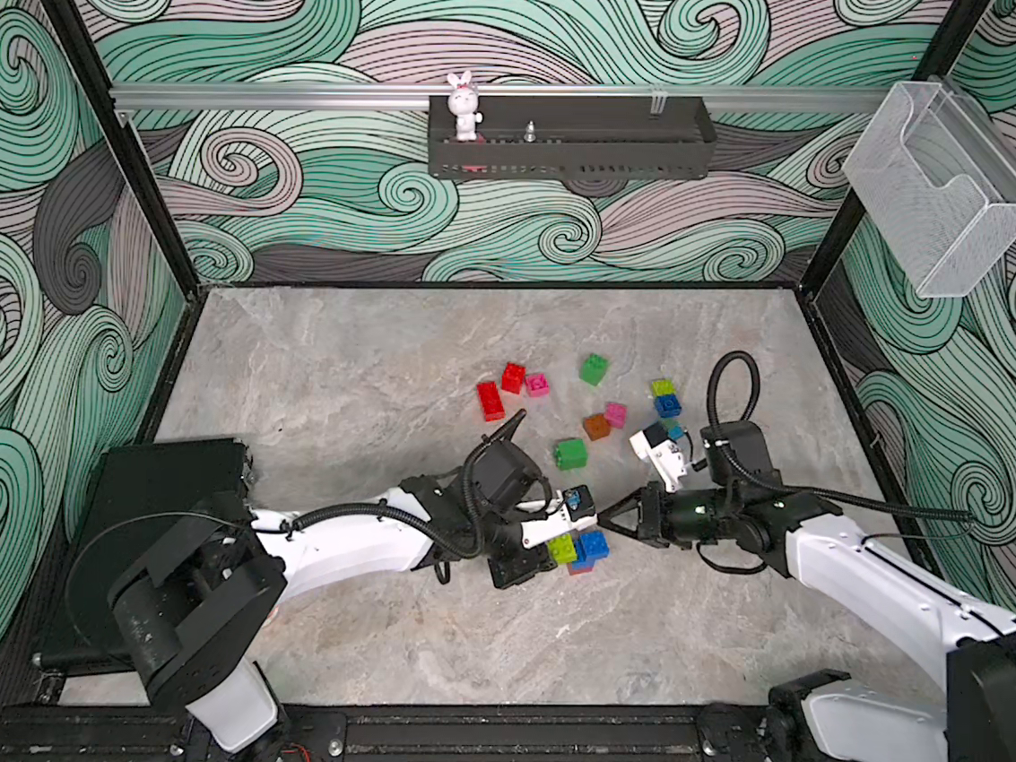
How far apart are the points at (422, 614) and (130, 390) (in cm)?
61.1
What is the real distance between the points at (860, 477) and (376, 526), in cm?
78.8
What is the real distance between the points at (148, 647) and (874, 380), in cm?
111.5
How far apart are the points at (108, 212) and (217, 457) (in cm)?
42.5
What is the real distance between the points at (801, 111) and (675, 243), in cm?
30.0
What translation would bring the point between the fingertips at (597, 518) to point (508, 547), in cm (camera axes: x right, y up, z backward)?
-11.8, -0.7, 9.1
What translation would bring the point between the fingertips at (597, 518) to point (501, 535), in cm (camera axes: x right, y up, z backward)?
-12.6, 0.9, 10.1
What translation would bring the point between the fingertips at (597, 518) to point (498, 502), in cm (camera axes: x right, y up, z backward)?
-13.2, 5.6, 14.0
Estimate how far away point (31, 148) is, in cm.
84.0
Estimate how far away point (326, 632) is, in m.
0.84
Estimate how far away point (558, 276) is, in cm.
126.1
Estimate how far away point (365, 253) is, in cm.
123.4
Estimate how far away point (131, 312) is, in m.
1.08
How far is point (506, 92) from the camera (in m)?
0.96
